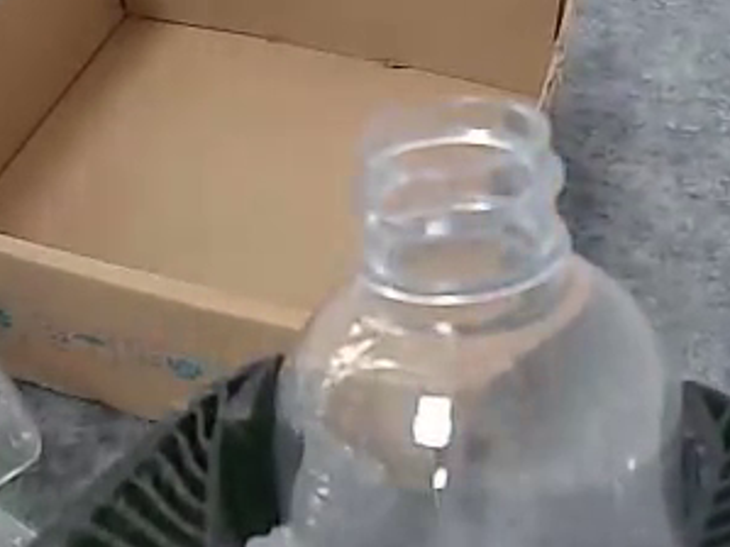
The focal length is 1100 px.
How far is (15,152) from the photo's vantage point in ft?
1.203

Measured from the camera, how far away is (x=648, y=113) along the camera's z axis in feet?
1.144

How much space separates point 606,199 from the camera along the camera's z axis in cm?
32.7

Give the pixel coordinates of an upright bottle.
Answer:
(479,323)

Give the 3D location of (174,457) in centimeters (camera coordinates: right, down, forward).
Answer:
(-1.9, 1.8, 11.3)

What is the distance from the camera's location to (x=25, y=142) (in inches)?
14.55

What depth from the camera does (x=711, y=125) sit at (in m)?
0.343

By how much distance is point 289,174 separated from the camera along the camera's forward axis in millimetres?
357

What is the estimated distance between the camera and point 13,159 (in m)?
0.367

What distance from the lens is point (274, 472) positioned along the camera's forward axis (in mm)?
122
